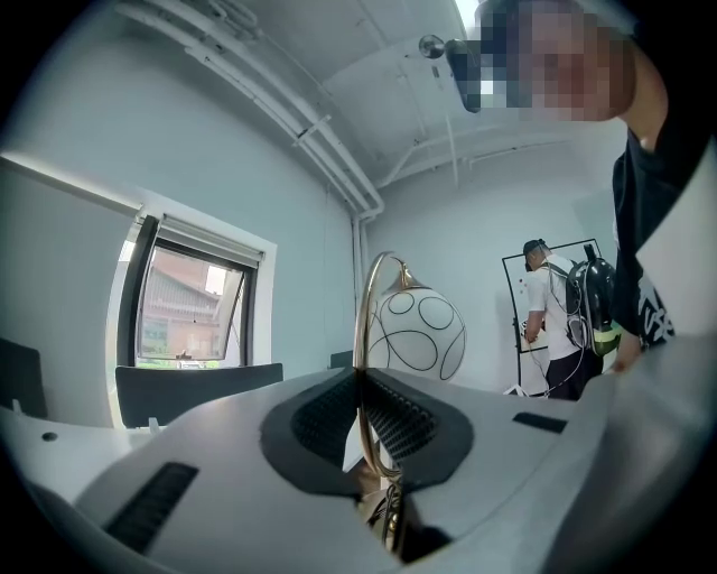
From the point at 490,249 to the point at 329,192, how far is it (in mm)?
1950

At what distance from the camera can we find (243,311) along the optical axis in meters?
1.046

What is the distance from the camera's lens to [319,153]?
51.55 inches

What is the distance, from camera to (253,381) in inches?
27.75

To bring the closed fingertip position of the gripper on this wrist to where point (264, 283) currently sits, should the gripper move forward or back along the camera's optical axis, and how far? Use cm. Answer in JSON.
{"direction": "forward", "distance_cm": 94.8}

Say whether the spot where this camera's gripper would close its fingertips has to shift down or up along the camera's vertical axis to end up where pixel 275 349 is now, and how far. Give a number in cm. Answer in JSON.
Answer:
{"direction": "down", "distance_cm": 32.2}

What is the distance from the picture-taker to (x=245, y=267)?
109.1cm

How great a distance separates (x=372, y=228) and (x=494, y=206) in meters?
1.632

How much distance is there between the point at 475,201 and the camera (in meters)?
1.745

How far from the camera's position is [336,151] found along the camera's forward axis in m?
1.455

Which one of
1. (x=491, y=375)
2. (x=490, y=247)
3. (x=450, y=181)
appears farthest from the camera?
(x=450, y=181)

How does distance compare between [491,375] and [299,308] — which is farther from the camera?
[491,375]

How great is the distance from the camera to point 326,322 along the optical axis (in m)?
1.397

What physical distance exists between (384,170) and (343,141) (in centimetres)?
73.4

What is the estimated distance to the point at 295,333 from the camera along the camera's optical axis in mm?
1086

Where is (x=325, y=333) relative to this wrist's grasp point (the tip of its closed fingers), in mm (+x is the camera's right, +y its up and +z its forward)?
(-277, -331, 1247)

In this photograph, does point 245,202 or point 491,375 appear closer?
point 245,202

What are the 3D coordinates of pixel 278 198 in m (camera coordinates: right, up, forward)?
(-0.607, 0.673, 1.137)

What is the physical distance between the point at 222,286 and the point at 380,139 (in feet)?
7.923

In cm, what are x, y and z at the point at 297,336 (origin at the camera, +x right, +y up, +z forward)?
(-41.5, -34.3, 110.0)

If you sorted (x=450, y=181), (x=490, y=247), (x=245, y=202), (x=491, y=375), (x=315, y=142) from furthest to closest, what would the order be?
(x=450, y=181) > (x=490, y=247) > (x=491, y=375) > (x=315, y=142) > (x=245, y=202)

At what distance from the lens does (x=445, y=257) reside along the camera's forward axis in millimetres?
1825

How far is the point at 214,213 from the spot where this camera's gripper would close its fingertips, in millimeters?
1092

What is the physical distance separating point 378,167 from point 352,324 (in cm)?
223.5

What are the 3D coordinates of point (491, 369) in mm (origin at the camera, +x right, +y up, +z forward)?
(1378, -854, 1382)

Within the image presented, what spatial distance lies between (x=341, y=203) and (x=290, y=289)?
1412 millimetres

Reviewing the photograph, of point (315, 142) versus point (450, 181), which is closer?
point (315, 142)
